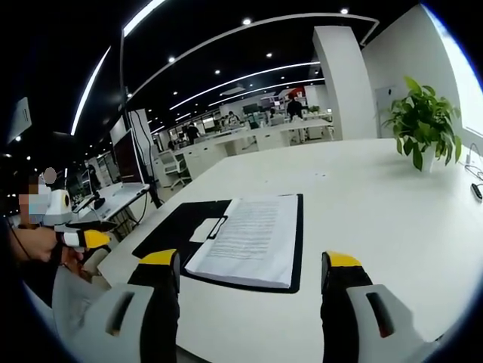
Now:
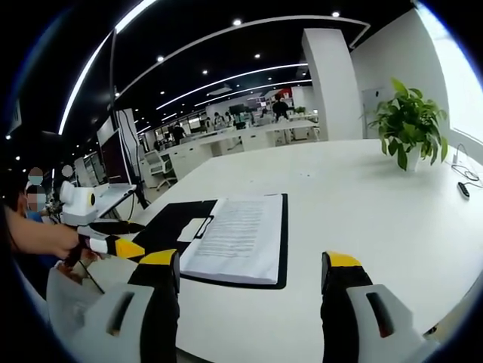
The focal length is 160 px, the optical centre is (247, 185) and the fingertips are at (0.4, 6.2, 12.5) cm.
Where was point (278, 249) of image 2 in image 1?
[292, 251]
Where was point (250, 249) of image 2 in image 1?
[264, 252]
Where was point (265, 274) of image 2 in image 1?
[278, 277]
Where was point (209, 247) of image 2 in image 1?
[222, 248]
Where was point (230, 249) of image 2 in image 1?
[243, 251]
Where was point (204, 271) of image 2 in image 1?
[216, 272]
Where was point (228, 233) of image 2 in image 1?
[242, 234]
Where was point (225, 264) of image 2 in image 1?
[238, 266]
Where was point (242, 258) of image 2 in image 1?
[256, 260]
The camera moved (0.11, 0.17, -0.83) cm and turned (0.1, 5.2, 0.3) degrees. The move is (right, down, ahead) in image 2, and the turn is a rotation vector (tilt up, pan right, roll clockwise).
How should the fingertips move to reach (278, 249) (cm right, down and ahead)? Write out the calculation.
Match in image 1: (292, 251)
Lens distortion: small
Corrected for the turn = (292, 251) rotated by (-0.1, -5.2, -0.3) degrees = (277, 250)
Disparity in x = 277 - 278 = -1 px, too small to triangulate
Depth by eye: about 29.2 cm
Right of the camera: about 5.9 cm
Down from the camera: about 12.5 cm
Offset = (right, down, depth) - fingertips = (5.9, 12.5, 29.2) - (0.4, 6.2, 12.5) = (5.5, 6.3, 16.7) cm
Between the fingers? no
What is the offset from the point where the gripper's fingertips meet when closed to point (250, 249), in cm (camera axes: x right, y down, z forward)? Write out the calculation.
Match in image 1: (264, 252)
Lens distortion: small
Corrected for the turn = (264, 252) rotated by (-0.1, -5.2, -0.3) degrees = (250, 252)
Disparity in y = 252 - 249 = 3 px, too small to triangulate
Depth by eye: about 30.4 cm
Right of the camera: about 0.6 cm
Down from the camera: about 13.1 cm
Offset = (right, down, depth) - fingertips = (0.6, 13.1, 30.4) - (0.4, 6.2, 12.5) = (0.2, 6.9, 17.9) cm
Between the fingers? no
